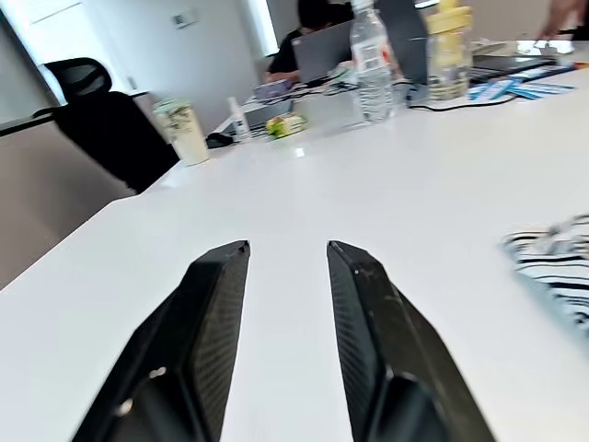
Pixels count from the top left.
Determine whether the cup near column 185, row 129 is located at a distance greater than 50 cm from the camera. True or false? Answer: True
Determine whether the T-shirt near column 557, row 262 is located at a distance greater than 10 cm from the camera. True or false? Answer: True
Determine whether point column 381, row 286 is located at a distance greater than 3 cm from the camera. True or false? Answer: True
Determine whether point column 532, row 260 is located at a distance greater than 33 cm from the camera. True or false? Answer: False
Determine whether point column 203, row 320 is located at a distance greater than 4 cm from the camera. True or false? Answer: True
Determine whether point column 557, row 385 is located at a distance greater than 9.7 cm from the camera. True or false? Answer: True
Point column 338, row 253 vs point column 286, row 355: is the first one farther from the camera? True or false? Answer: False
